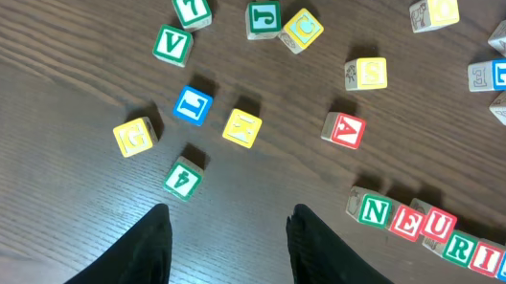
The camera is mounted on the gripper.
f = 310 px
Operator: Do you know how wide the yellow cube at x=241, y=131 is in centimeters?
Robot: 3.0
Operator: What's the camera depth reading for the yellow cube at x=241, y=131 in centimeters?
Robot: 29.9
